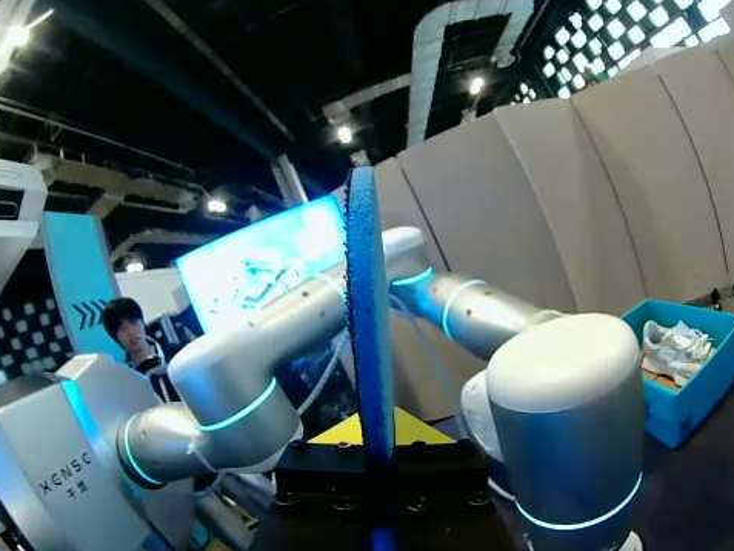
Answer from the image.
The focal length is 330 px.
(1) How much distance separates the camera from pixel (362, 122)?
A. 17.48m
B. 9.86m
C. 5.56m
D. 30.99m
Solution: C. 5.56m
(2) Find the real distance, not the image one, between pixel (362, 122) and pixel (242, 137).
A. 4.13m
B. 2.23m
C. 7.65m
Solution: B. 2.23m
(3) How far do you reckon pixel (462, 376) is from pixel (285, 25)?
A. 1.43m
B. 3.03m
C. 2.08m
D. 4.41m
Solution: D. 4.41m
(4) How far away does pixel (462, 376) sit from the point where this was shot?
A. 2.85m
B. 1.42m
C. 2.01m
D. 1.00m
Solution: C. 2.01m
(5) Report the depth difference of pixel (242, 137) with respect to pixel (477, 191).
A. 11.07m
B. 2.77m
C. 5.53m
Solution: B. 2.77m
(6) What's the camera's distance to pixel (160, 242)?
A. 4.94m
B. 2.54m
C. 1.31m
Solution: A. 4.94m
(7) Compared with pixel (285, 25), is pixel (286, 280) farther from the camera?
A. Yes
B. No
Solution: B. No
